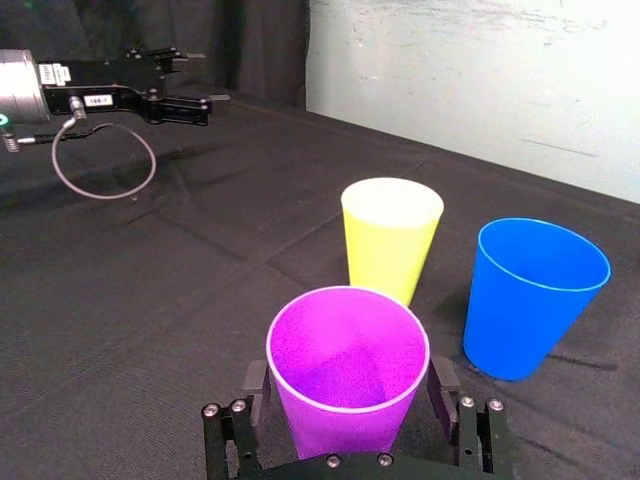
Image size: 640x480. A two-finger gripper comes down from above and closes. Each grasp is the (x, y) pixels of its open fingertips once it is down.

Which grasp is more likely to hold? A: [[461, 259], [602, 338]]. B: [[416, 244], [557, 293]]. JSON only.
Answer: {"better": "A", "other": "blocked"}

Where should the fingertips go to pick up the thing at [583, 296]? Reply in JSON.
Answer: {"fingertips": [[450, 265], [611, 324]]}

